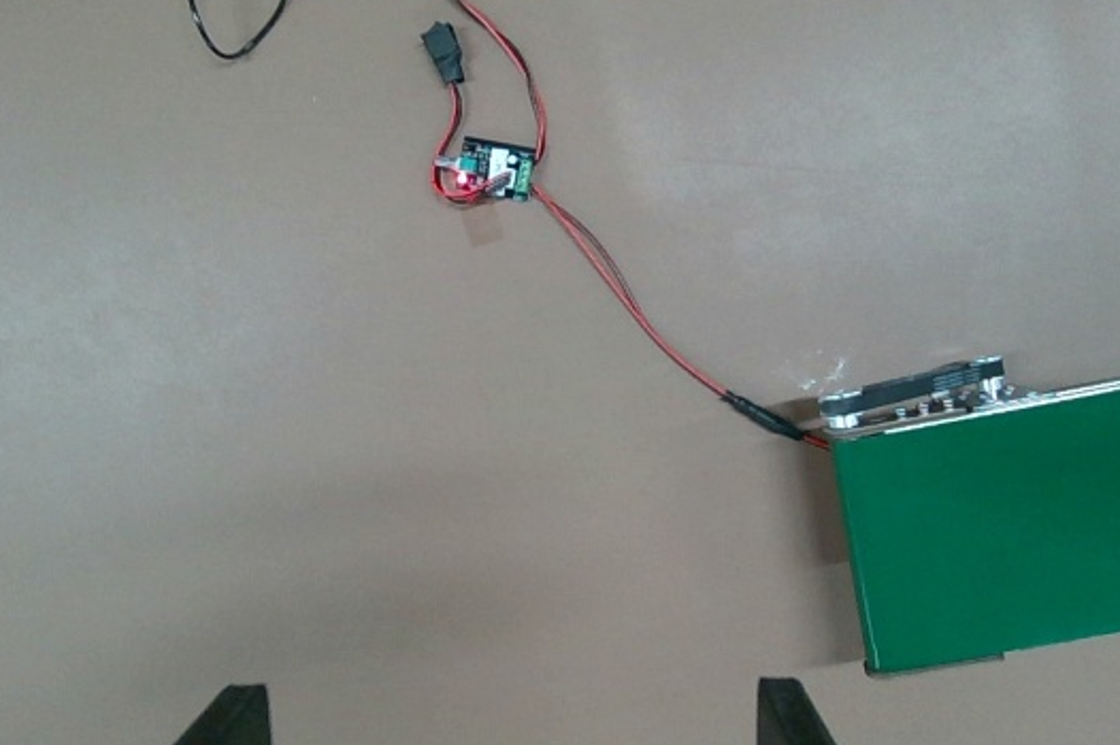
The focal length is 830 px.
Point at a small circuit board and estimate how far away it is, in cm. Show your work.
Location: (486, 160)
Edges: (456, 161), (531, 176)
Span in pixels = sqrt((531 - 456)^2 + (176 - 161)^2) = 76 px
Real span: about 5.1 cm
Depth = focal length * real span / span in pixels = 830 * 5.1 / 76 = 55.7 cm
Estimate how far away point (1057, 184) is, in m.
0.535
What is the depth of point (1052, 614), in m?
0.493
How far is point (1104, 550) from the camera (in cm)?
48.8
